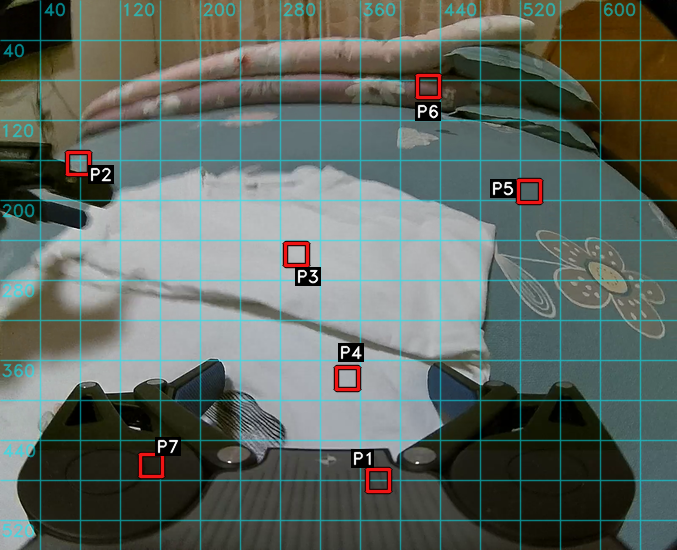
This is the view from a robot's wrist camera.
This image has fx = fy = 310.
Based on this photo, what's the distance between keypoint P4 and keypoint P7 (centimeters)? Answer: 11 centimeters
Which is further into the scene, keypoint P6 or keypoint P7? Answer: Keypoint P6
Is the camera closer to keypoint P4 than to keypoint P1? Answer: No
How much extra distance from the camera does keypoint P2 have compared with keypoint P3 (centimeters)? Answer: 38 centimeters
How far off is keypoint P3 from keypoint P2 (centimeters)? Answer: 83 centimeters
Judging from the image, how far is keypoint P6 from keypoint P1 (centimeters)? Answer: 92 centimeters
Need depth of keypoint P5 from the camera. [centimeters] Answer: 33 centimeters
